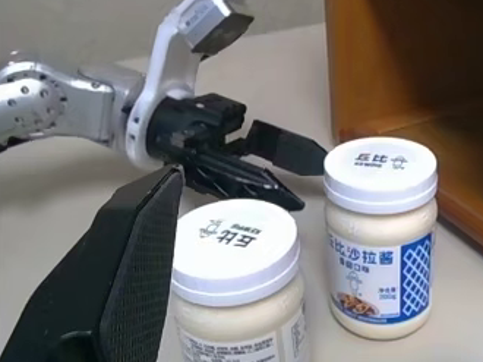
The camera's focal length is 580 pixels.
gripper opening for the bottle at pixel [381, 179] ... 2.0 in
